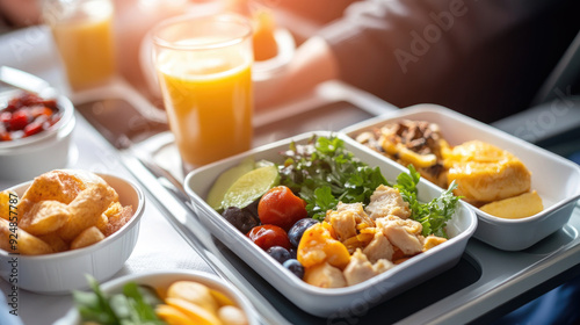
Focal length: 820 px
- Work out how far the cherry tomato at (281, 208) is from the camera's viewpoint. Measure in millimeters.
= 520
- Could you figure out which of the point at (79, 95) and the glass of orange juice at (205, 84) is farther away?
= point at (79, 95)
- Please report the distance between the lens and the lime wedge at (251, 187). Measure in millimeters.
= 553
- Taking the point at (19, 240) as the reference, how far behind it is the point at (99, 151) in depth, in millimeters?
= 190
